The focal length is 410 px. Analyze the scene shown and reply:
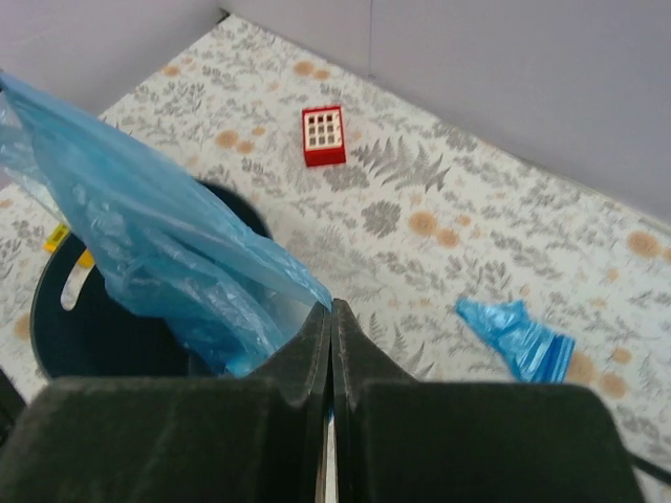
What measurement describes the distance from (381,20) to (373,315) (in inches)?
17.63

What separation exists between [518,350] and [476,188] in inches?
9.67

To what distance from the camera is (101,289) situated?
36.7 cm

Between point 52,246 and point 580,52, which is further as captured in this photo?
point 52,246

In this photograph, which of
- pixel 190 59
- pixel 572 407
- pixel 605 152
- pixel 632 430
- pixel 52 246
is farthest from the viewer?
pixel 190 59

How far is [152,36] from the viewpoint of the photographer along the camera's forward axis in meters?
0.802

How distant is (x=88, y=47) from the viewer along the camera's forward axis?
0.723 metres

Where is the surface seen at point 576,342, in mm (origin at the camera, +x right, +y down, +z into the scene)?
(293, 105, 497)

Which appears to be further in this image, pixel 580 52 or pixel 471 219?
pixel 471 219

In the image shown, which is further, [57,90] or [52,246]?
[57,90]

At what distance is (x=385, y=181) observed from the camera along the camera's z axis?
0.627 meters

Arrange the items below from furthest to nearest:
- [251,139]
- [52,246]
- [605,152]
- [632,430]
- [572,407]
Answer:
[251,139] > [52,246] > [605,152] > [632,430] > [572,407]

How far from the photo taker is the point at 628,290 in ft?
1.704

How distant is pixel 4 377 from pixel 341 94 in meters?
0.655

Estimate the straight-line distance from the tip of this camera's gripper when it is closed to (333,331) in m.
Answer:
0.040

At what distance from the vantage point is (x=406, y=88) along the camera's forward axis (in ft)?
2.274

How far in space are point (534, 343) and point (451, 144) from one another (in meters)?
0.328

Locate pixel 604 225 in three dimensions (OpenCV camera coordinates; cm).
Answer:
(37.0, -4.2, 56.3)

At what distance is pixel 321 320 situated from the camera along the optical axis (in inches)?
4.72

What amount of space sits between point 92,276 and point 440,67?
0.544m

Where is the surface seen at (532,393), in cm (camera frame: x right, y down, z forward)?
(1.6, 1.1, 3.3)

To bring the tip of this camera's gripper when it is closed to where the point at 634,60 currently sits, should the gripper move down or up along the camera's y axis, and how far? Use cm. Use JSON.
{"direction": "up", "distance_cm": 23.3}

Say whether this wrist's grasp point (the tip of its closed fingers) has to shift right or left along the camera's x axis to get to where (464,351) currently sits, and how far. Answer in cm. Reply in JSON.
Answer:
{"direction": "right", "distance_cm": 16.0}

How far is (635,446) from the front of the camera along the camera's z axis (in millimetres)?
442

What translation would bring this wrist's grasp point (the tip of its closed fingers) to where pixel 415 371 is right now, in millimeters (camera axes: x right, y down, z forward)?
(98, 121, 350)

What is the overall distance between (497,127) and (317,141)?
278 millimetres

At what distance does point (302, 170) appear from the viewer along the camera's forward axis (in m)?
0.650
